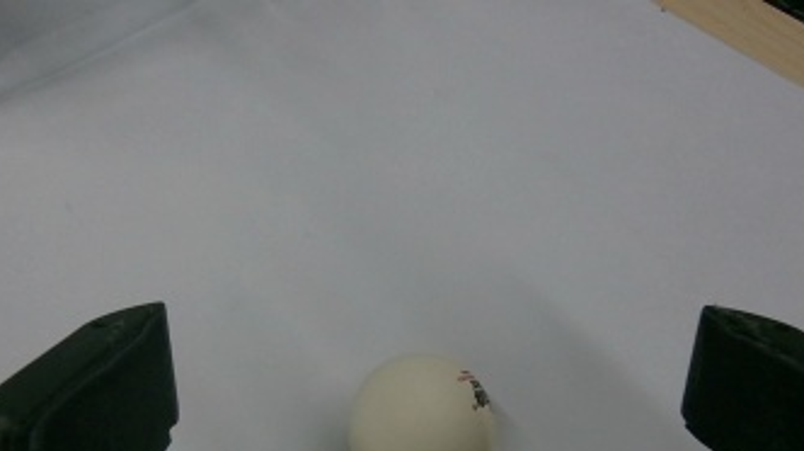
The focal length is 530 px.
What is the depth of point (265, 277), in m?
0.185
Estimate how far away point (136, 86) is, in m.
0.229
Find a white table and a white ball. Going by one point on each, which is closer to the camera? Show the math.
White table: at (550, 183), depth ≈ 21.3 cm
White ball: at (422, 430), depth ≈ 12.9 cm
Depths: 12.9 < 21.3
Answer: white ball
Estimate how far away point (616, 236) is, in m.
0.203
